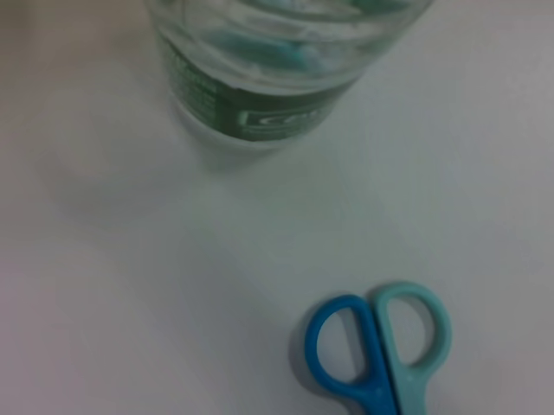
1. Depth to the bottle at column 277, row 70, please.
I'd estimate 0.101 meters.
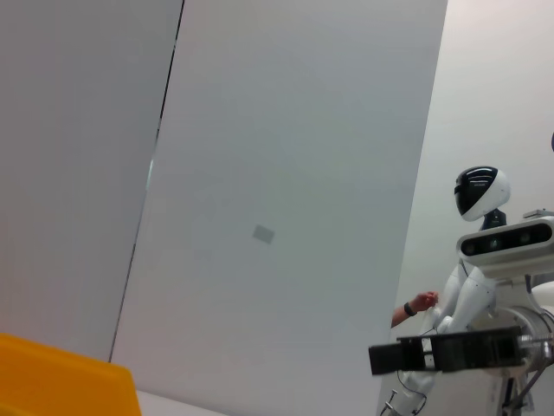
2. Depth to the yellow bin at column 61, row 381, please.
I'd estimate 0.474 meters.
